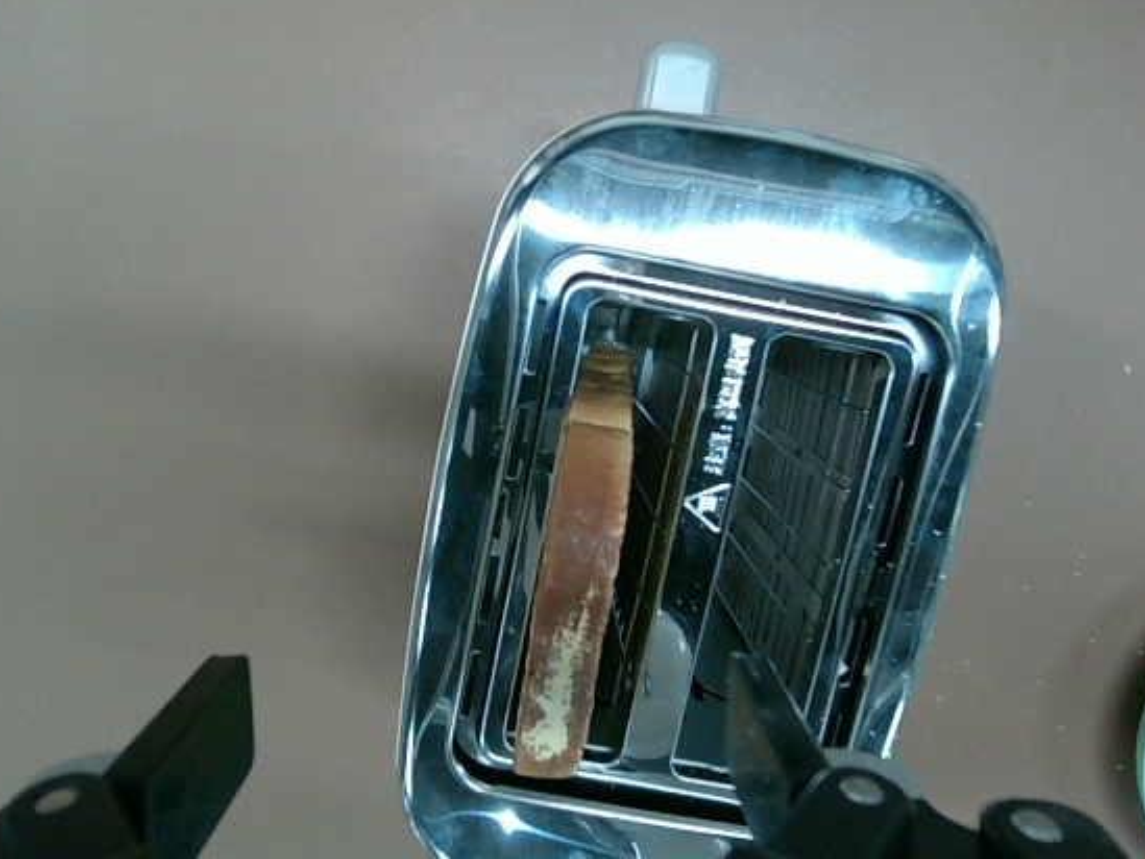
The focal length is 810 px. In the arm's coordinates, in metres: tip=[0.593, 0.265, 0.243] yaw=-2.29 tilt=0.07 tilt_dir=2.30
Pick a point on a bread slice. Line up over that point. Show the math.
Bread slice: pixel (578, 547)
Spot straight below the gripper: (509, 545)
Offset right in the image ~ 0.019 m
Offset up in the image ~ 0.014 m
Image right, in the arm's axes = (cos(yaw), sin(yaw)) = (cos(-2.29), sin(-2.29)) = (-0.659, -0.752)
Image up, in the arm's axes = (-sin(yaw), cos(yaw)) = (0.752, -0.659)
Move = offset right * image right + offset up * image up = 0.019 * (-0.659, -0.752) + 0.014 * (0.752, -0.659) = (-0.002, -0.024) m
Goal = tip + move = (0.593, 0.265) + (-0.002, -0.024) = (0.591, 0.241) m
Length of the move = sqrt((-0.002)**2 + (-0.024)**2) = 0.024 m
Already lined up (within 0.02 m)? 0.024 >= 0.02, so no
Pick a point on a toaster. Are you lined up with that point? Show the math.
Toaster: pixel (954, 276)
Spot straight below the gripper: (509, 545)
Offset right in the image ~ 0.127 m
Offset up in the image ~ 0.074 m
Image right, in the arm's axes = (cos(yaw), sin(yaw)) = (cos(-2.29), sin(-2.29)) = (-0.659, -0.752)
Image up, in the arm's axes = (-sin(yaw), cos(yaw)) = (0.752, -0.659)
Move = offset right * image right + offset up * image up = 0.127 * (-0.659, -0.752) + 0.074 * (0.752, -0.659) = (-0.028, -0.144) m
Goal = tip + move = (0.593, 0.265) + (-0.028, -0.144) = (0.565, 0.121) m
Length of the move = sqrt((-0.028)**2 + (-0.144)**2) = 0.147 m
Lined up (within 0.02 m)? 0.147 >= 0.02, so no
